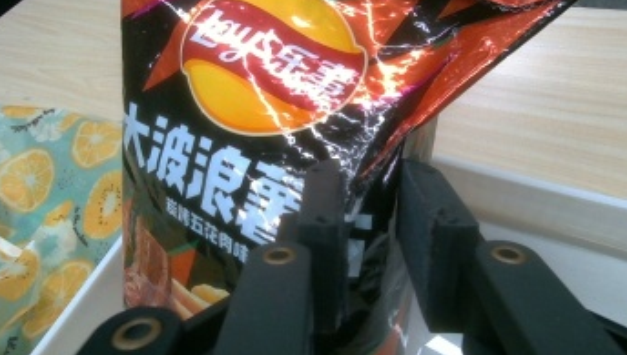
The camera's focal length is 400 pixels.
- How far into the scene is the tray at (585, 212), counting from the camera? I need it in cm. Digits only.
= 18.5
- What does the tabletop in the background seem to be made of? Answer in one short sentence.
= It seems to be made of light wood or a wood-look laminate.
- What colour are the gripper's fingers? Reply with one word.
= Black
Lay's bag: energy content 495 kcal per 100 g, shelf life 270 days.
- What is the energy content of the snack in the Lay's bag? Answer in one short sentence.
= Its energy content is 495 kcal per 100 g.
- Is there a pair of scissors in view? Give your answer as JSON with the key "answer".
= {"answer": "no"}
